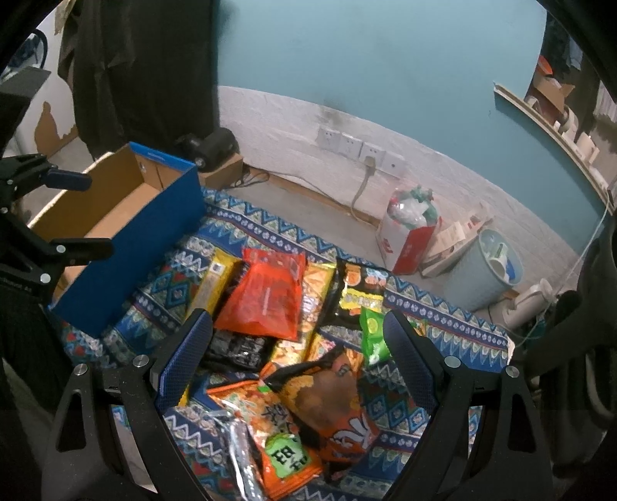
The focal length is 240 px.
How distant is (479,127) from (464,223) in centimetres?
34.0

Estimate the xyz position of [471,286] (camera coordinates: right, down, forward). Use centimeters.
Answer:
(59.1, 12.4, 66.0)

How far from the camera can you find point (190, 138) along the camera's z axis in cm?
85.0

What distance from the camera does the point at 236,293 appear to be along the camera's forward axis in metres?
0.30

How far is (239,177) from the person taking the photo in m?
1.06

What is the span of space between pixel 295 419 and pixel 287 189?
37.83 inches

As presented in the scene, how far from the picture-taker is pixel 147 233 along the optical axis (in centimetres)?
29.0

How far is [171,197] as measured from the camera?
0.31 meters

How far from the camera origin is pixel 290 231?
392 millimetres

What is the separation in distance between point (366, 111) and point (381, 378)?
29.53 inches

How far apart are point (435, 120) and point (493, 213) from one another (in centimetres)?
40.0

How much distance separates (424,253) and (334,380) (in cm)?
74.1

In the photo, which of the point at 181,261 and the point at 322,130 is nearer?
the point at 181,261

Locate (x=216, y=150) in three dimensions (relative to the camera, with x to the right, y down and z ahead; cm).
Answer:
(-34.6, -42.0, 89.6)

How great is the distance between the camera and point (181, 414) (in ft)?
0.70

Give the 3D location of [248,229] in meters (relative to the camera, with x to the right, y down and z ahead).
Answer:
(-0.085, -0.034, 0.391)

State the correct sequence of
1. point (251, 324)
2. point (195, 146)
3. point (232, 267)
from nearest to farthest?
point (251, 324), point (232, 267), point (195, 146)

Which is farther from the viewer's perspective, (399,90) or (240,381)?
(399,90)

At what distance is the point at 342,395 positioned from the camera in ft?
0.64

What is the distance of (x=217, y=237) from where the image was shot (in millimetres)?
370

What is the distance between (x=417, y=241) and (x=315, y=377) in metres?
0.61

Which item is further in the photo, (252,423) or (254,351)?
(254,351)

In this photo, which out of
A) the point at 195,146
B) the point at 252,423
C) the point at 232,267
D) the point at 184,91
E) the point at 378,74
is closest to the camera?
the point at 252,423
